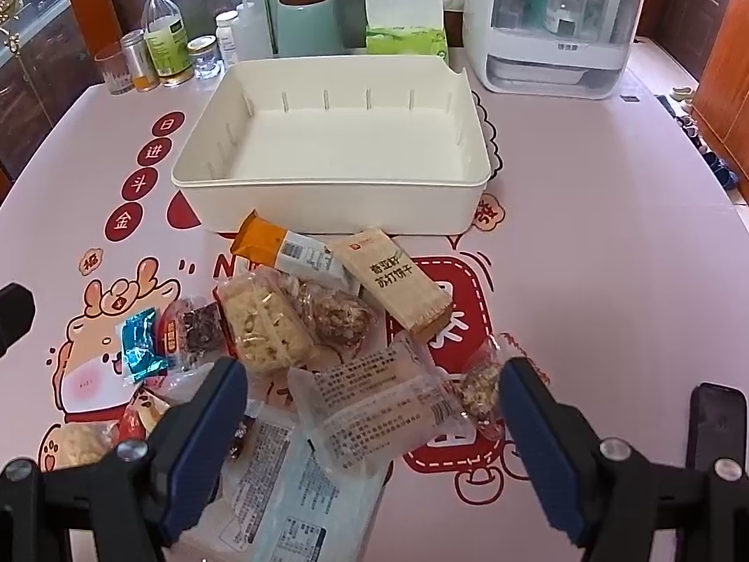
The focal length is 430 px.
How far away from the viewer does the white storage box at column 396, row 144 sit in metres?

It's 0.535 m away.

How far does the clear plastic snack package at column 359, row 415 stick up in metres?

Its top is 0.053 m up.

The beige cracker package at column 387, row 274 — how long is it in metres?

It's about 0.122 m long.

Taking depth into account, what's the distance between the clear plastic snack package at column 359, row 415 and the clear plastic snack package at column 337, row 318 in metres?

Somewhere around 0.096 m.

